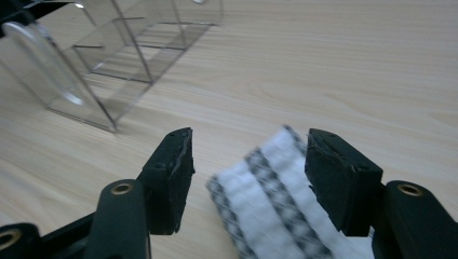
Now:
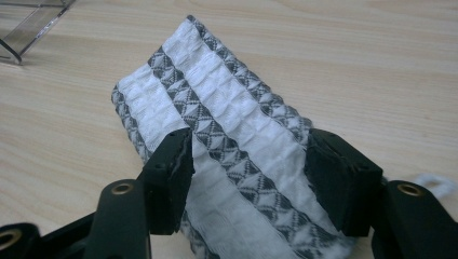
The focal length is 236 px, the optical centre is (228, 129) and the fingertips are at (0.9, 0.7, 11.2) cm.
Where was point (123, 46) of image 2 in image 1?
[204, 127]
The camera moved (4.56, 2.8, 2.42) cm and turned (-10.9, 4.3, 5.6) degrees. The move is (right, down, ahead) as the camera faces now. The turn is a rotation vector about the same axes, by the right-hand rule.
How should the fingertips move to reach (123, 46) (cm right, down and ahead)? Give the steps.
Match in image 1: (204, 127)
Lens distortion: small
Corrected for the turn = (204, 127) rotated by (10.9, -4.3, -5.6) degrees = (183, 85)
Parallax in x = 183 - 123 = 60 px
Pixels from centre = 183 - 228 = -45 px
Depth = (focal length · move right - pixels from centre · move ahead) / parallax = (236 · 4.56 - (-45) · 2.42) / 60 = (1076.16 - (-108.9)) / 60 = 1185.06 / 60 = 19.8 cm
Right of the camera = (x - centre x) · depth / focal length = (123 - 228) · 19.8 / 236 = -8.8 cm
Down from the camera = (y - centre y) · depth / focal length = (46 - 129) · 19.8 / 236 = -7.0 cm
From the fingertips = (right, down, depth) - fingertips = (-8.8, -7.0, 19.8) - (0.9, 0.7, 11.2) = (-9.7, -7.7, 8.6) cm
If I closed now, would that point be between the fingertips? no
